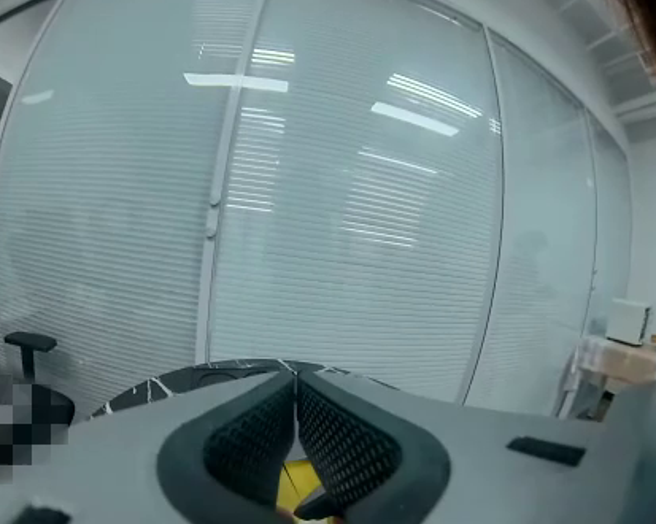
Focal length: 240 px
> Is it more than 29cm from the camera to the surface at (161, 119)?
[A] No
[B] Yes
[B] Yes
